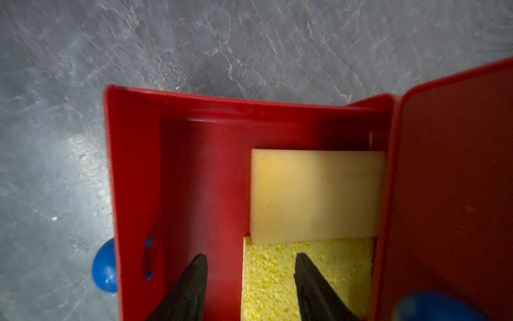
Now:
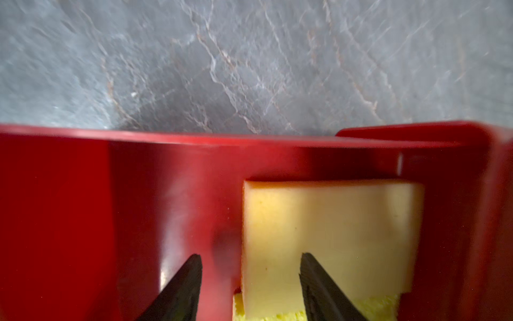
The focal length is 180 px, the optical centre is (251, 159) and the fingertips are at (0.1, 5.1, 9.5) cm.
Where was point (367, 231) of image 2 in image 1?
[341, 185]
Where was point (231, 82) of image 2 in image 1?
[242, 80]
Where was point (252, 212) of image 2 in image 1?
[257, 167]
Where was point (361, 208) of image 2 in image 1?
[336, 167]
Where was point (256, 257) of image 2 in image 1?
[260, 198]
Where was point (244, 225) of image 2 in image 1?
[251, 181]
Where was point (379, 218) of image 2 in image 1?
[350, 175]
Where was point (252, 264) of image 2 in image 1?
[257, 203]
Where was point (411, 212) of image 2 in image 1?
[374, 172]
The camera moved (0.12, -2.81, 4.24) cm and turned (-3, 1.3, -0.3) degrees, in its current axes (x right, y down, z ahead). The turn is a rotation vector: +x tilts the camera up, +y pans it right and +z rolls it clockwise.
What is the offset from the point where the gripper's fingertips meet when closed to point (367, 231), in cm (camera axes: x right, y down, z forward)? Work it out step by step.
Match in image 1: (341, 185)
Lens distortion: small
Without the rotation = (341, 185) rotated by (3, -1.3, 0.3) degrees = (335, 176)
Disparity in y = 176 - 231 = -55 px
Pixels from centre = 176 - 159 = 17 px
Depth = (focal length * move down - pixels from centre * move ahead) / disparity = (180 * (-2.81) - 17 * 4.24) / (-55) = (-505.8 - 72.08) / (-55) = -577.88 / (-55) = 10.5 cm
Right of the camera: about 6.8 cm
Down from the camera: about 3.9 cm
From the fingertips = (right, down, depth) - fingertips = (6.8, 3.9, 10.5) - (0.1, 5.1, 9.5) = (6.7, -1.2, 1.0) cm
Would closing now pinch that exact spot? no
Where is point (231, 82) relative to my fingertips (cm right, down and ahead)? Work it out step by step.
Match in image 1: (242, 80)
Lens distortion: small, but non-square pixels can throw off triangulation
Depth: about 10.7 cm
Right of the camera: about -1.2 cm
Down from the camera: about -4.3 cm
From the fingertips = (right, down, depth) - fingertips = (-1.2, -4.3, 10.7) - (0.1, 5.1, 9.5) = (-1.3, -9.4, 1.2) cm
Would closing now pinch that exact spot? no
